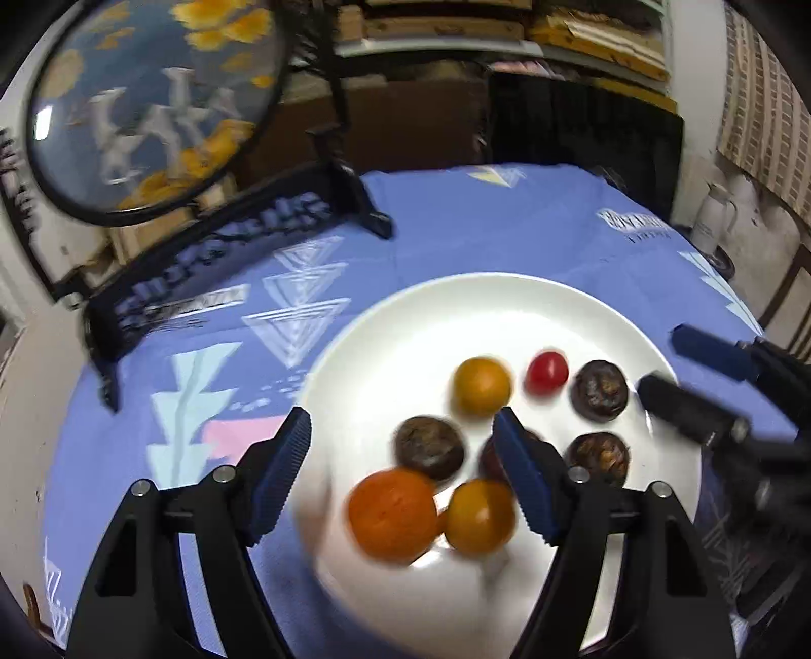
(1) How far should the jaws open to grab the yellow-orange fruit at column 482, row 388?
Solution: 35 mm
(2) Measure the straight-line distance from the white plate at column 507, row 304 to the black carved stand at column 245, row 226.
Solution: 284 mm
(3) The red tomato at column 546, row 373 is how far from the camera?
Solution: 177 mm
